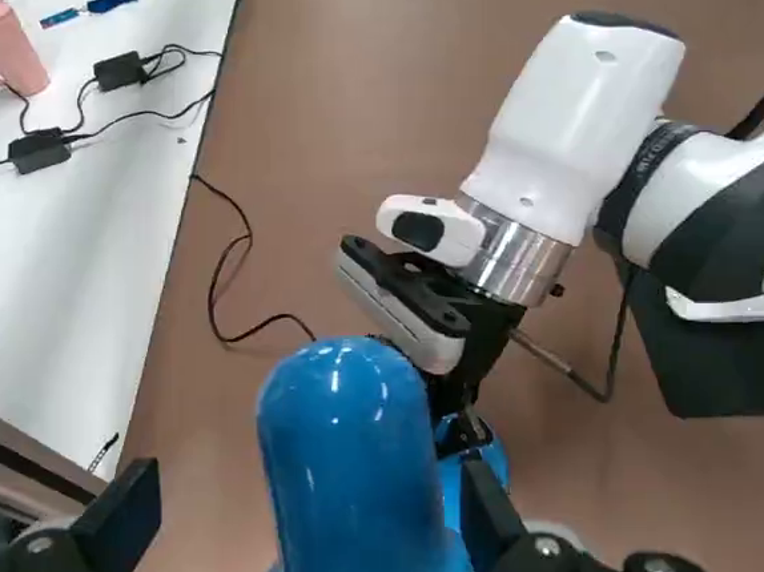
| gripper-frame in-plane TCP move to the blue lampshade at 353,466 | Right by 1.2 cm, then up by 0.6 cm. |
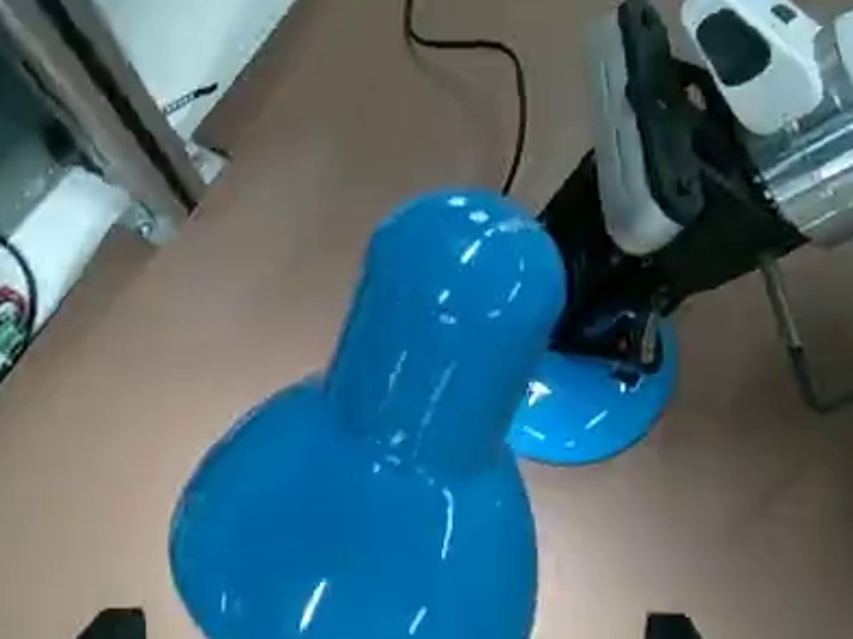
| gripper-frame in-plane TCP move to the lampshade at 388,514 | Left by 0.7 cm, then up by 0.2 cm. |
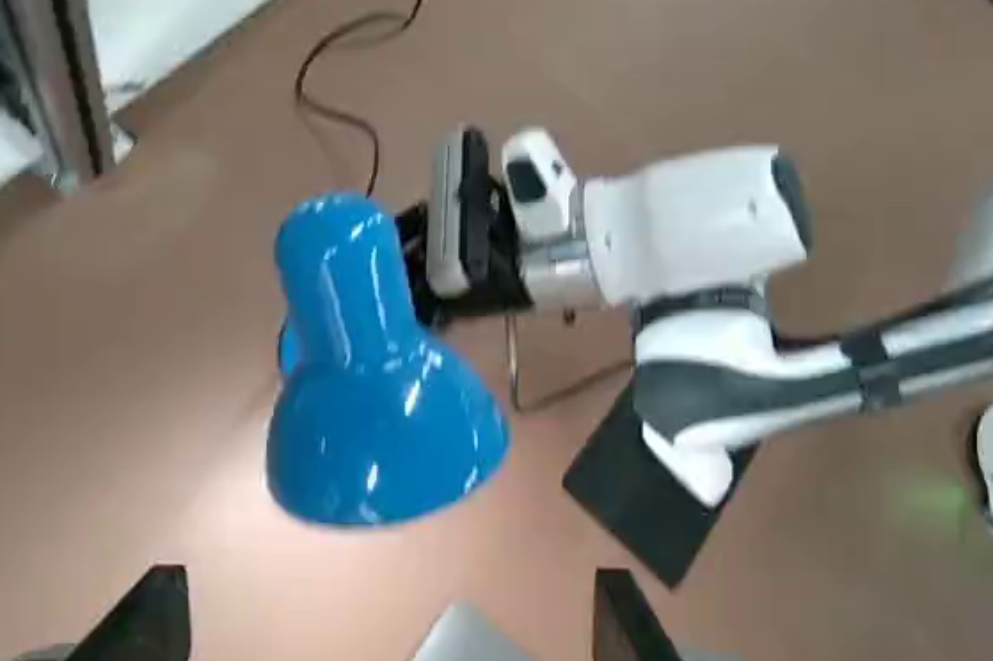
| gripper-frame in-plane TCP move to the lampshade at 375,397 | Left by 1.6 cm, then up by 2.0 cm. |
